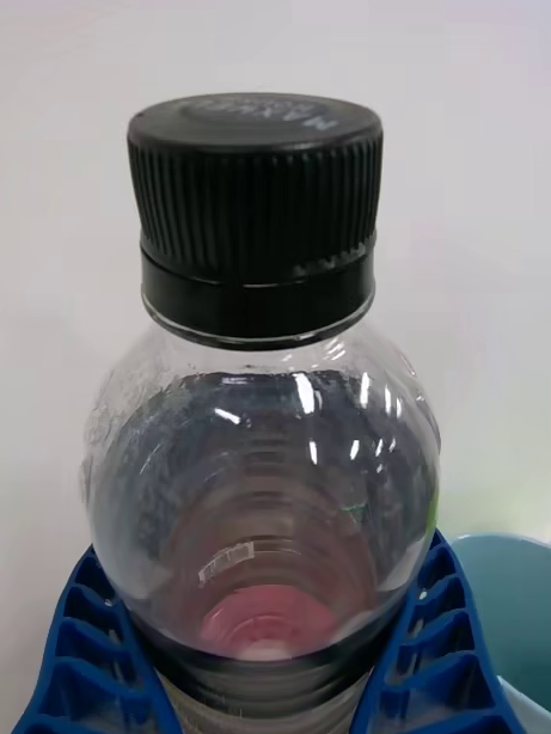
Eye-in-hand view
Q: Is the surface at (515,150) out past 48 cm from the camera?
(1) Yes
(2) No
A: 2
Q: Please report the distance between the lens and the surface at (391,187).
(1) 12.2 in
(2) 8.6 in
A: 1
